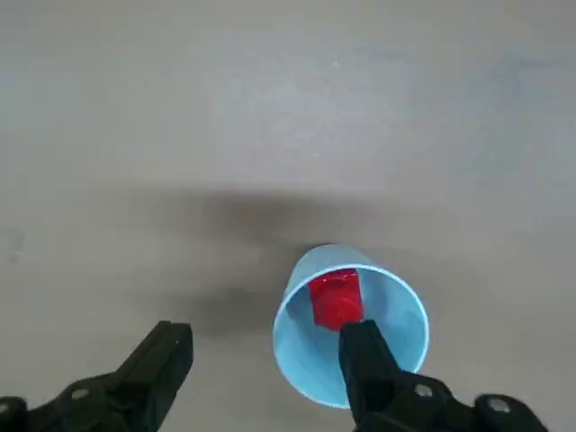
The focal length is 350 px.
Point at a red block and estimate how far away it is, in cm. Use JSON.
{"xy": [335, 298], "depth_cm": 20.0}
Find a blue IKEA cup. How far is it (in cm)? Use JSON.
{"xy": [310, 359], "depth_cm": 20.0}
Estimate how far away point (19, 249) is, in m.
0.241
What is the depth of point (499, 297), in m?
0.255
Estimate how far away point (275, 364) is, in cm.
26.0
